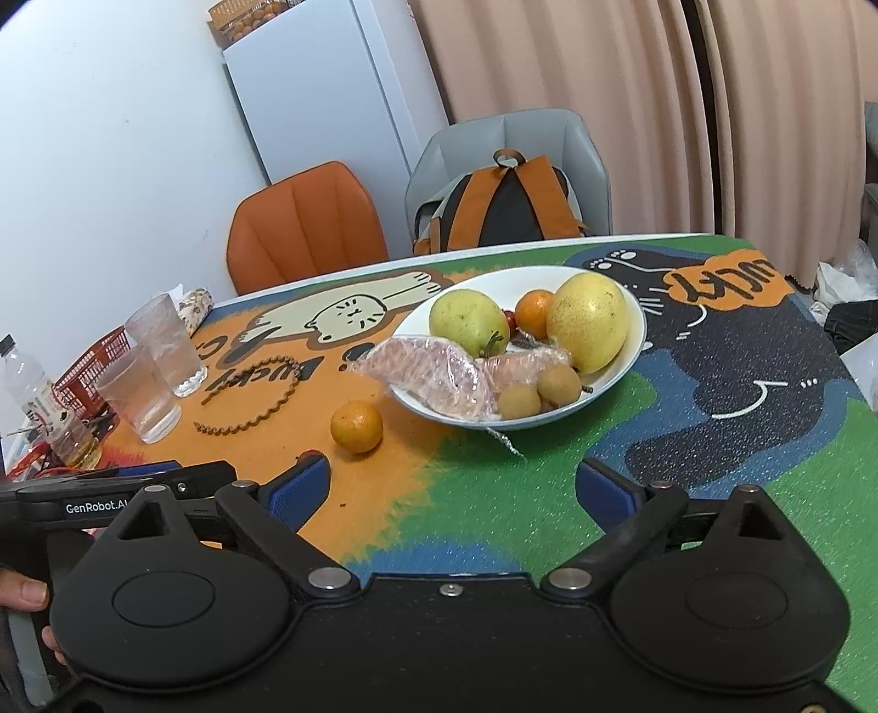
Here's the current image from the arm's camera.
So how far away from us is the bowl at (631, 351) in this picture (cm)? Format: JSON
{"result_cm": 25.8}
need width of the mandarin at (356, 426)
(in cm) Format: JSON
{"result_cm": 4.0}
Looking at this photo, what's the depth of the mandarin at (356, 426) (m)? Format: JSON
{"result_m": 0.284}
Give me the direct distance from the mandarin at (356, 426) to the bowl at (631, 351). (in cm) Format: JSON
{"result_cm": 19.8}
